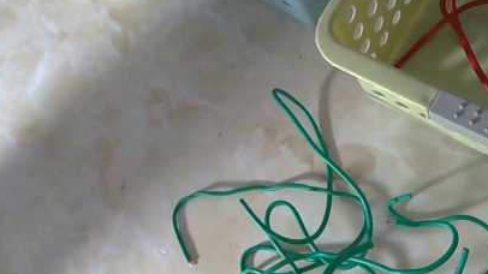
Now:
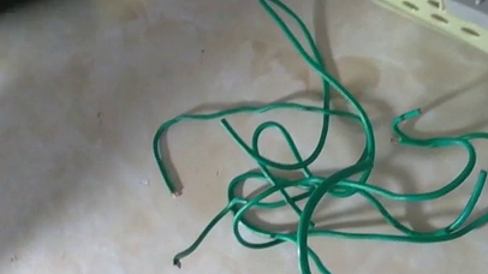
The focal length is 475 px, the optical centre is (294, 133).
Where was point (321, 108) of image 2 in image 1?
[325, 189]
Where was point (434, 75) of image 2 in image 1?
[422, 162]
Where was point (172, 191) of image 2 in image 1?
[188, 260]
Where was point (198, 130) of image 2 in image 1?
[215, 205]
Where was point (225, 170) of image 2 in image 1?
[238, 242]
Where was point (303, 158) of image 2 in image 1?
[310, 233]
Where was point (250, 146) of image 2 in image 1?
[263, 221]
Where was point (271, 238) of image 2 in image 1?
out of view
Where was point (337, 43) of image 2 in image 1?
[339, 132]
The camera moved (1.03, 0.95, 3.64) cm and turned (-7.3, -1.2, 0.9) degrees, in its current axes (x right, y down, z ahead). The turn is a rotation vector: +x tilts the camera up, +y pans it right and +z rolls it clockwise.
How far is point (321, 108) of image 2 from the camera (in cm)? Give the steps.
Match in image 1: (325, 189)
Lens distortion: small
With the camera's turn undone = (325, 189) rotated by (7.3, 1.2, -0.9) degrees = (335, 128)
Disparity in y = 128 - 108 = 20 px
Pixels from centre = 128 - 133 = -5 px
Depth = (focal length * move down - pixels from centre * move ahead) / disparity = (475 * 0.95 - (-5) * 3.64) / 20 = (451.25 - (-18.2)) / 20 = 469.45 / 20 = 23.5 cm
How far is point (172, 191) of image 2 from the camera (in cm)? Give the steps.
Match in image 1: (188, 260)
Lens distortion: small
With the camera's turn undone = (188, 260) rotated by (7.3, 1.2, -0.9) degrees = (202, 198)
Disparity in x = 202 - 172 = 30 px
Pixels from centre = 202 - 294 = -92 px
Depth = (focal length * move right - pixels from centre * move ahead) / disparity = (475 * 1.03 - (-92) * 3.64) / 30 = (489.25 - (-334.88)) / 30 = 824.13 / 30 = 27.5 cm
